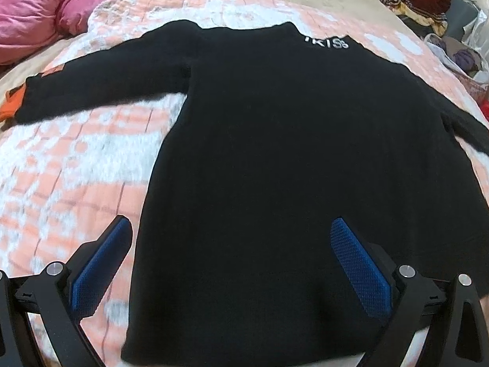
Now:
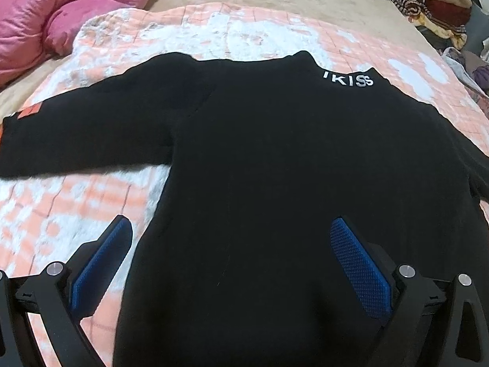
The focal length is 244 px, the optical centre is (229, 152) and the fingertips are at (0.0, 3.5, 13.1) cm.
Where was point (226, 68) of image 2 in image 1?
[226, 33]
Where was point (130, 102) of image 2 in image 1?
[148, 55]
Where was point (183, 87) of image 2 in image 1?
[192, 43]
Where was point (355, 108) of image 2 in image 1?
[334, 66]
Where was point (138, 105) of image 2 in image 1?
[156, 56]
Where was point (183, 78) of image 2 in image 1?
[193, 37]
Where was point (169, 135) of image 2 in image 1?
[185, 70]
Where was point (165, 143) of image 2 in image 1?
[183, 77]
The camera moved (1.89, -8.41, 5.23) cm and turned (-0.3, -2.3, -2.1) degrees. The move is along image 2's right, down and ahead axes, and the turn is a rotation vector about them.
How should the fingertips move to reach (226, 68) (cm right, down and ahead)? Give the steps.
Same point in image 1: (226, 33)
Lens distortion: too large to triangulate
Depth by eye ≈ 30.4 cm
Right of the camera ≈ -0.4 cm
Down from the camera ≈ -11.0 cm
Offset = (right, down, depth) - fingertips = (-0.4, -11.0, 30.4) - (0.0, 3.5, 13.1) = (-0.4, -14.5, 17.3) cm
Between the fingers? no
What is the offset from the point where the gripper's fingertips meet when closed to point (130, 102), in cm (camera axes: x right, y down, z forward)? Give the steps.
Same point in image 1: (148, 55)
Lens distortion: too large to triangulate
Depth by eye ≈ 25.7 cm
Right of the camera ≈ -11.3 cm
Down from the camera ≈ -5.7 cm
Offset = (right, down, depth) - fingertips = (-11.3, -5.7, 25.7) - (0.0, 3.5, 13.1) = (-11.3, -9.2, 12.6) cm
Between the fingers? no
